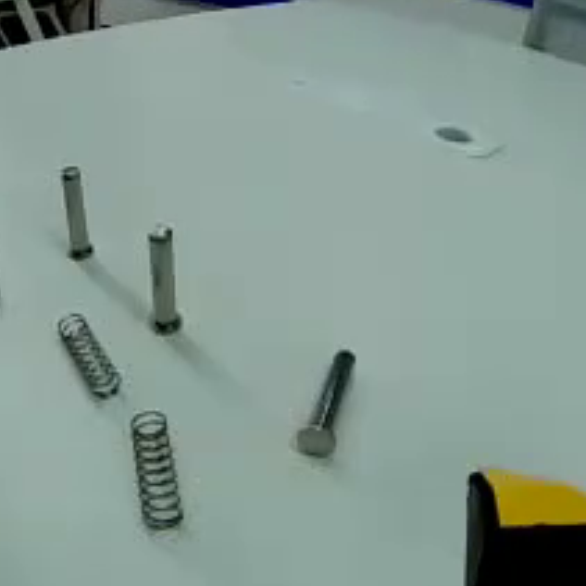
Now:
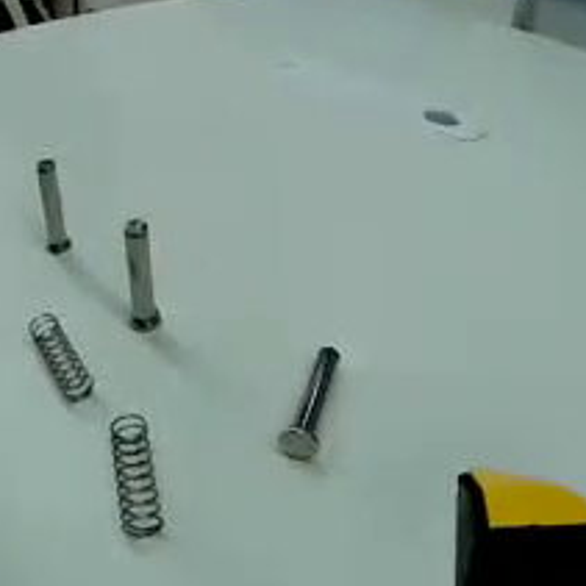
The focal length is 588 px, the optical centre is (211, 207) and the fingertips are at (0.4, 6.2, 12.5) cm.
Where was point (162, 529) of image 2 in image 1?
[181, 521]
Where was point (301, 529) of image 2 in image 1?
[314, 526]
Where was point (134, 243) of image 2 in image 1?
[158, 247]
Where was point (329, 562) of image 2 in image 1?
[342, 557]
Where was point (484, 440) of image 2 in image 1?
[493, 440]
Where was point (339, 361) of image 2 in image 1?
[354, 364]
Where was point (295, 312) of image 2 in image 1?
[309, 316]
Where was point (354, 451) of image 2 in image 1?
[366, 451]
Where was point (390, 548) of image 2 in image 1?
[401, 544]
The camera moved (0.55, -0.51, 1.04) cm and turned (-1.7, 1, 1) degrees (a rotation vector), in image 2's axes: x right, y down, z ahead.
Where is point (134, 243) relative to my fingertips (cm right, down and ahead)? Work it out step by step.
In image 1: (158, 247)
Lens distortion: small
With the camera's turn undone = (158, 247) rotated by (1.7, -1, -1) degrees = (148, 231)
Disparity in x = 148 - 134 = 14 px
Pixels from centre = 148 - 211 = -63 px
Depth = (focal length * move right - pixels from centre * move ahead) / disparity = (588 * 0.55 - (-63) * 1.04) / 14 = (323.4 - (-65.52)) / 14 = 388.92 / 14 = 27.8 cm
Right of the camera = (x - centre x) * depth / focal length = (134 - 211) * 27.8 / 588 = -3.6 cm
Down from the camera = (y - centre y) * depth / focal length = (243 - 207) * 27.8 / 588 = 1.7 cm
From the fingertips = (right, down, depth) - fingertips = (-3.6, 1.7, 27.8) - (0.4, 6.2, 12.5) = (-4.0, -4.5, 15.3) cm
Between the fingers? no
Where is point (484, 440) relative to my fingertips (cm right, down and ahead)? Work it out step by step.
In image 1: (493, 440)
Lens distortion: too large to triangulate
Depth ≈ 22.2 cm
Right of the camera ≈ 11.9 cm
Down from the camera ≈ 10.2 cm
From the fingertips = (right, down, depth) - fingertips = (11.9, 10.2, 22.2) - (0.4, 6.2, 12.5) = (11.5, 4.0, 9.7) cm
Between the fingers? no
